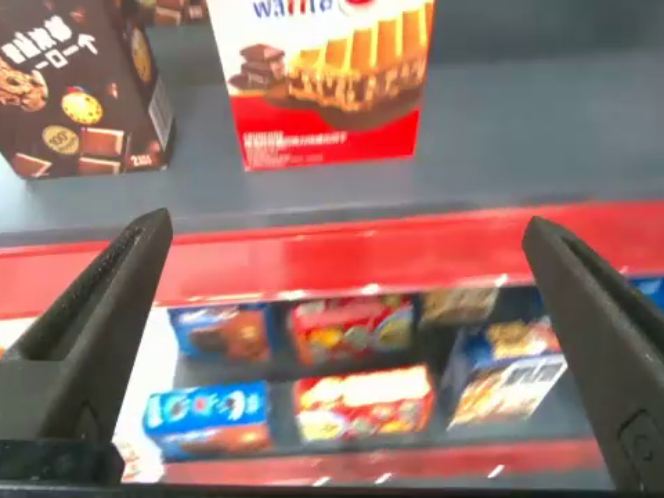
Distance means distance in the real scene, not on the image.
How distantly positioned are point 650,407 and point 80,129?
251 mm

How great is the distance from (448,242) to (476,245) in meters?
0.014

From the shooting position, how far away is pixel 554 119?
0.934 feet

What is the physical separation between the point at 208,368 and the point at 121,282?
0.528 meters

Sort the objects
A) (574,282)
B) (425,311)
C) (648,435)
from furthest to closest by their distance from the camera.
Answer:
(425,311)
(574,282)
(648,435)

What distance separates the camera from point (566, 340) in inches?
4.21

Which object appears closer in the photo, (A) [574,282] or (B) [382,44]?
(A) [574,282]

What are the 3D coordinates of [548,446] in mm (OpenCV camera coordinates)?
(243, 222, 517)

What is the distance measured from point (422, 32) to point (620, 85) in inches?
6.97

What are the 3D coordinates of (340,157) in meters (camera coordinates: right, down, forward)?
(0.005, -0.052, 0.260)

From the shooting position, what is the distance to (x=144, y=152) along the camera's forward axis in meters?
0.242

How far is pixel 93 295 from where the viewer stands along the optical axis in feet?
0.296

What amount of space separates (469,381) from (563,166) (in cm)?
26.8

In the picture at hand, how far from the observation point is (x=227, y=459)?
0.508 meters

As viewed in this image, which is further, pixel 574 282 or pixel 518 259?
pixel 518 259

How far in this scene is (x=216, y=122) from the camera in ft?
0.926

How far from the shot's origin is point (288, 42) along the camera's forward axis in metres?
0.211

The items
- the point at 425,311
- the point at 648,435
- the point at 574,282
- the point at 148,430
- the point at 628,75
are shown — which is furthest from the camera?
the point at 425,311

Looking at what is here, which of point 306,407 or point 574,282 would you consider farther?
point 306,407

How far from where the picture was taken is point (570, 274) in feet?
0.340

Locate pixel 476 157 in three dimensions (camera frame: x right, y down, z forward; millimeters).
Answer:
(82, -52, 262)

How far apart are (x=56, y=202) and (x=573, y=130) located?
298 millimetres

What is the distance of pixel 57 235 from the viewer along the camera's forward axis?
0.224 m
